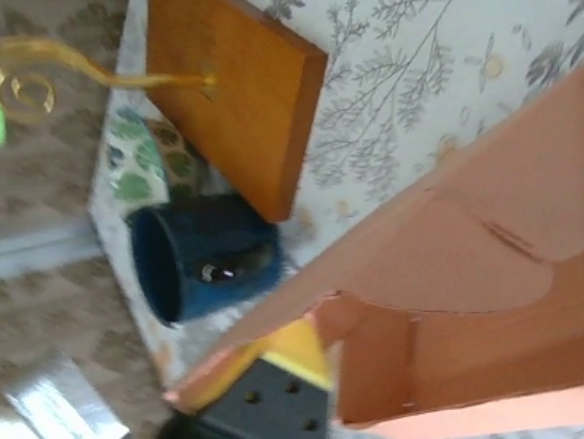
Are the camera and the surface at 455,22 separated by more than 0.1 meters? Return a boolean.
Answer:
true
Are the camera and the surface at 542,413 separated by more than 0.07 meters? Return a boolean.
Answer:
true
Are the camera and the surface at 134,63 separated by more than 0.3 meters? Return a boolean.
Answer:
true
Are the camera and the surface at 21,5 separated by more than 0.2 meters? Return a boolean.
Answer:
true
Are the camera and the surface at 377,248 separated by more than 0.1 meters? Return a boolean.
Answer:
true
